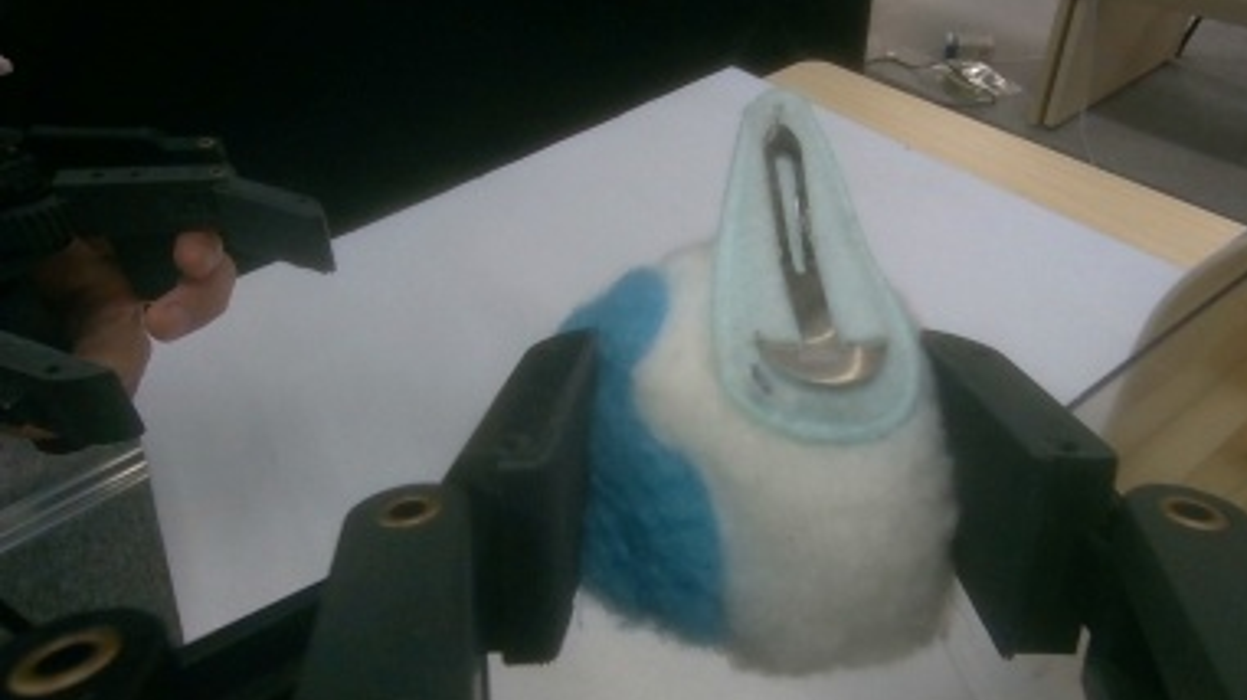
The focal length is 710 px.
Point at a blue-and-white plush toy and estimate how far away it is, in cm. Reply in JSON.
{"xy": [774, 498], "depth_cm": 7.0}
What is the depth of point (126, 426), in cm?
17.5
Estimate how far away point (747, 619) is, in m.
0.073
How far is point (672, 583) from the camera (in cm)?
7.4
